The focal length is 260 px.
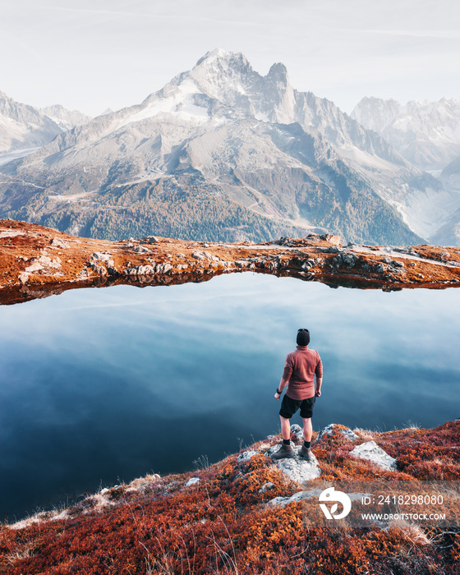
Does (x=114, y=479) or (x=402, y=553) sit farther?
(x=114, y=479)

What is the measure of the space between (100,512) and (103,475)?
6.11 metres

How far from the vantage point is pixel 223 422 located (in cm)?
2142

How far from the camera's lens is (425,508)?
7.02 m

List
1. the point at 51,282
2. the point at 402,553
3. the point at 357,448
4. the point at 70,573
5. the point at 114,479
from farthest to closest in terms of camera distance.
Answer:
1. the point at 51,282
2. the point at 114,479
3. the point at 357,448
4. the point at 70,573
5. the point at 402,553

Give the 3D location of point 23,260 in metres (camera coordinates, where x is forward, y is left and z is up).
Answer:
(76.06, 59.41, 7.68)

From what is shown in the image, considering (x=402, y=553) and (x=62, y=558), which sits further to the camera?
(x=62, y=558)

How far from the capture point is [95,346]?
114ft

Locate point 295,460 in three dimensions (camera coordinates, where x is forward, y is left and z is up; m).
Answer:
(10.89, -2.69, -7.12)

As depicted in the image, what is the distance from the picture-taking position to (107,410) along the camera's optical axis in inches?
880

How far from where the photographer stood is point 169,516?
8883 millimetres

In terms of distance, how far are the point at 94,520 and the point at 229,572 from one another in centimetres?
734

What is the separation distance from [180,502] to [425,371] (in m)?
31.3

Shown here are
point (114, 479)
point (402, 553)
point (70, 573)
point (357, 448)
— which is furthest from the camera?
point (114, 479)

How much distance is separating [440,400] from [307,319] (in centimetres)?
2171

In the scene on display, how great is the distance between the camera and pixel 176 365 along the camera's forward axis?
29656 millimetres

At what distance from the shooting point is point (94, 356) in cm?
3158

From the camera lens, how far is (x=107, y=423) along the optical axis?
2094 centimetres

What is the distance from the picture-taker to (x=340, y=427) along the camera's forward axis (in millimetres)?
15375

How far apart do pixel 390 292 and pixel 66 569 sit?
83.2m

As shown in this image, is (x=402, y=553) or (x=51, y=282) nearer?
(x=402, y=553)

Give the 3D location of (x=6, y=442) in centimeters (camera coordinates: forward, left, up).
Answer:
(1939, 1635, -1135)

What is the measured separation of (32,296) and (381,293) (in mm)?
86527
